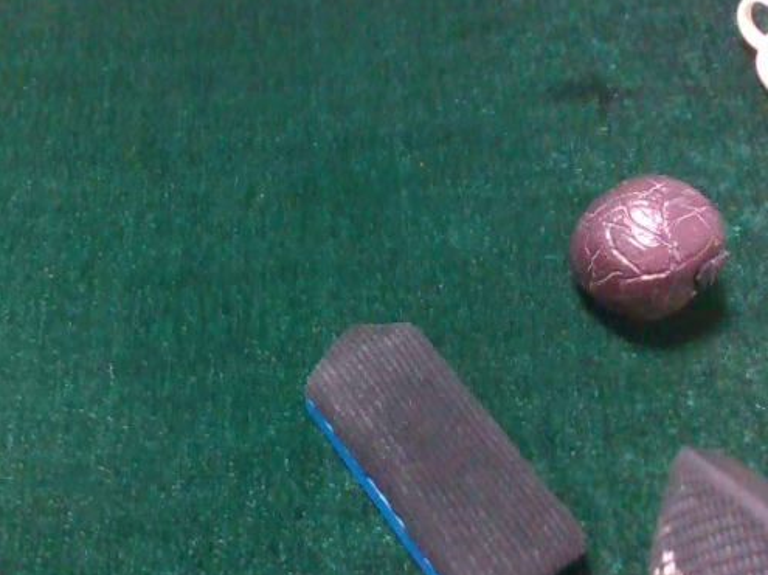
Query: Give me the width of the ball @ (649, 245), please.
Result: Looks like 5.9 cm.
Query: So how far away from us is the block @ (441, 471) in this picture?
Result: Looks like 34.2 cm.
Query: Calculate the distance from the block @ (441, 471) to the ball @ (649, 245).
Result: I'd say 12.7 cm.
